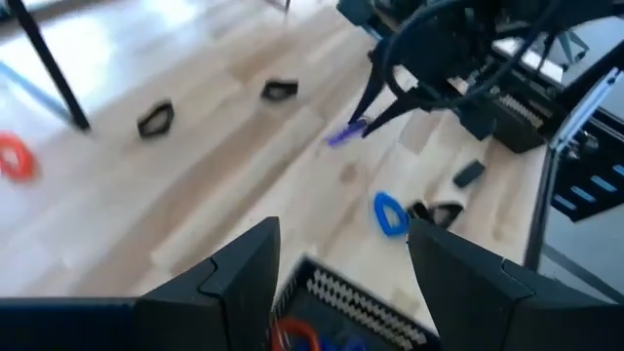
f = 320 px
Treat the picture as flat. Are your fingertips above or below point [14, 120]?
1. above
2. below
2
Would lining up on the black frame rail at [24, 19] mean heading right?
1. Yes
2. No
2
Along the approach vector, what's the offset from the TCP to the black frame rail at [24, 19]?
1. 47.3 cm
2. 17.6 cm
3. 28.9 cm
2
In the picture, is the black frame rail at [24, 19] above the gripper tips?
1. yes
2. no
1
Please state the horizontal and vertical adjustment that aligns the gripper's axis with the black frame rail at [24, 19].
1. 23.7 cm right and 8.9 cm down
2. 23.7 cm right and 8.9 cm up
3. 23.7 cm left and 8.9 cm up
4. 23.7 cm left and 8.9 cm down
3
